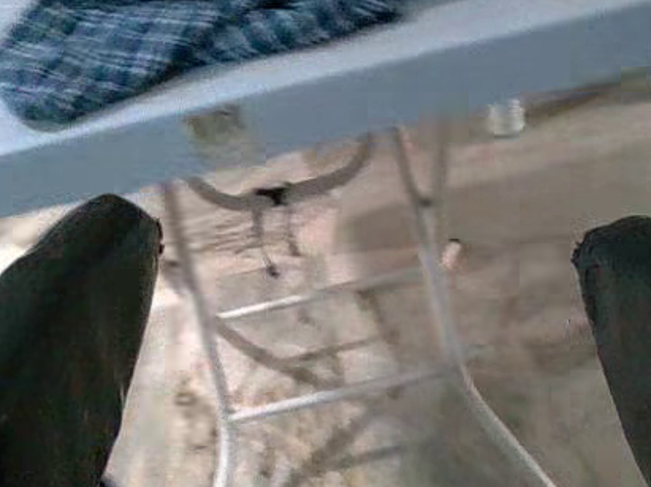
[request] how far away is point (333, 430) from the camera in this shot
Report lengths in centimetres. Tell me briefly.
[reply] Along the camera's viewing axis, point (333, 430) is 103.2 cm out.
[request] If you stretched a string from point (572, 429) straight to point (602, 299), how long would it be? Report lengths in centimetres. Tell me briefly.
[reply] The actual distance between point (572, 429) and point (602, 299) is close to 94.4 cm.
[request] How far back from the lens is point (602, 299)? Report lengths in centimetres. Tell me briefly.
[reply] From the viewpoint of this photo, point (602, 299) is 9.5 cm away.
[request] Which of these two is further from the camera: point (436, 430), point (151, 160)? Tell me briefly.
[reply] Of point (436, 430) and point (151, 160), the one sitting further away is point (436, 430).
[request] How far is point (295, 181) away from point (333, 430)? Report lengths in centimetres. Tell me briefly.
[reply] As the crow flies, point (295, 181) to point (333, 430) is 41.1 cm.
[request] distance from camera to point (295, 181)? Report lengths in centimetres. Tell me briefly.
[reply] The camera sees point (295, 181) at a depth of 88.7 cm.
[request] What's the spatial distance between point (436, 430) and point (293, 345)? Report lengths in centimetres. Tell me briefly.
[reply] Straight-line distance, point (436, 430) to point (293, 345): 31.2 cm.
